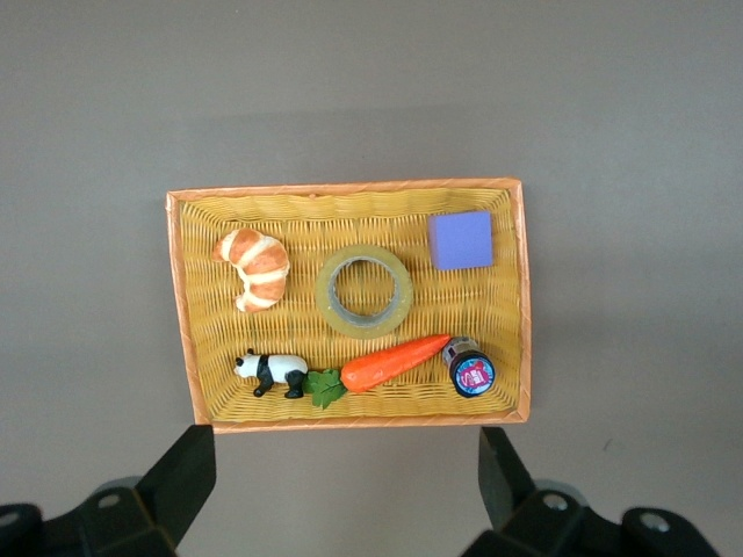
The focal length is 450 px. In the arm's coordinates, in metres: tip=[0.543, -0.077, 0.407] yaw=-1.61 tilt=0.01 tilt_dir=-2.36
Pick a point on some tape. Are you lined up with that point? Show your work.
Tape: pixel (350, 324)
Going straight down, the gripper lands at: (365, 302)
Error right in the picture ≈ -0.017 m
Error up in the picture ≈ -0.019 m
Picture right, in the arm's axes = (cos(yaw), sin(yaw)) = (cos(-1.61), sin(-1.61)) = (-0.039, -0.999)
Picture up, in the arm's axes = (-sin(yaw), cos(yaw)) = (0.999, -0.039)
Move = error right * picture right + error up * picture up = -0.017 * (-0.039, -0.999) + (-0.019) * (0.999, -0.039) = (-0.018, 0.018) m
Goal = tip + move = (0.543, -0.077) + (-0.018, 0.018) = (0.525, -0.059) m
Distance to move = sqrt((-0.018)^2 + 0.018^2) = 0.025 m
Lined up (within 0.02 m)? 0.025 >= 0.02, so no
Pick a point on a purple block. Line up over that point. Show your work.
Purple block: pixel (460, 237)
Going straight down, the gripper lands at: (365, 302)
Error right in the picture ≈ 0.108 m
Error up in the picture ≈ 0.080 m
Picture right, in the arm's axes = (cos(yaw), sin(yaw)) = (cos(-1.61), sin(-1.61)) = (-0.039, -0.999)
Picture up, in the arm's axes = (-sin(yaw), cos(yaw)) = (0.999, -0.039)
Move = error right * picture right + error up * picture up = 0.108 * (-0.039, -0.999) + 0.080 * (0.999, -0.039) = (0.076, -0.111) m
Goal = tip + move = (0.543, -0.077) + (0.076, -0.111) = (0.619, -0.188) m
Distance to move = sqrt(0.076^2 + (-0.111)^2) = 0.135 m
Lined up before the move (within 0.02 m)? 0.135 >= 0.02, so no
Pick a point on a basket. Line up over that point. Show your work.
Basket: pixel (481, 304)
Going straight down, the gripper lands at: (365, 302)
Error right in the picture ≈ 0.145 m
Error up in the picture ≈ -0.004 m
Picture right, in the arm's axes = (cos(yaw), sin(yaw)) = (cos(-1.61), sin(-1.61)) = (-0.039, -0.999)
Picture up, in the arm's axes = (-sin(yaw), cos(yaw)) = (0.999, -0.039)
Move = error right * picture right + error up * picture up = 0.145 * (-0.039, -0.999) + (-0.004) * (0.999, -0.039) = (-0.010, -0.145) m
Goal = tip + move = (0.543, -0.077) + (-0.010, -0.145) = (0.533, -0.222) m
Distance to move = sqrt((-0.010)^2 + (-0.145)^2) = 0.145 m
Lined up before the move (within 0.02 m)? 0.145 >= 0.02, so no
